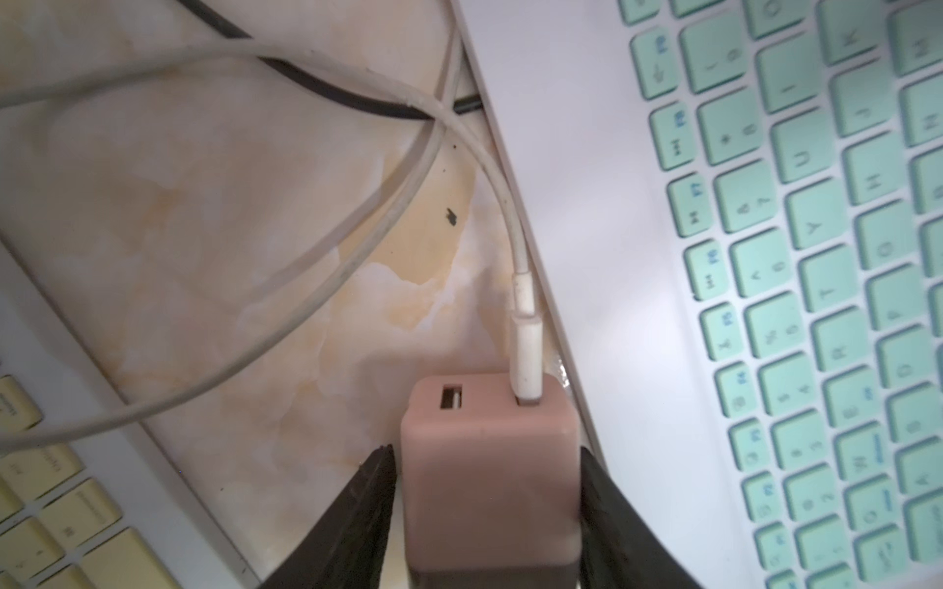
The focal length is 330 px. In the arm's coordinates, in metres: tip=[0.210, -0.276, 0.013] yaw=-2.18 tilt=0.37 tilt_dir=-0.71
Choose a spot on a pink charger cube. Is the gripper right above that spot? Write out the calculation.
Pink charger cube: pixel (489, 485)
Where the gripper would land: (475, 468)
Error right in the image ≈ 0.003 m
Error up in the image ≈ 0.012 m (measured parallel to the ground, though from here the point appears below the landing spot)
Image right, in the arm's axes = (cos(yaw), sin(yaw)) = (cos(-2.18), sin(-2.18)) = (-0.572, -0.820)
Image up, in the arm's axes = (-sin(yaw), cos(yaw)) = (0.820, -0.572)
Move = error right × image right + error up × image up = 0.003 × (-0.572, -0.820) + 0.012 × (0.820, -0.572) = (0.008, -0.009) m
New position = tip + move = (0.210, -0.276) + (0.008, -0.009) = (0.218, -0.285) m
Distance to move = √(0.008² + (-0.009)²) = 0.012 m
Lined up (within 0.02 m)? 0.012 < 0.02, so yes
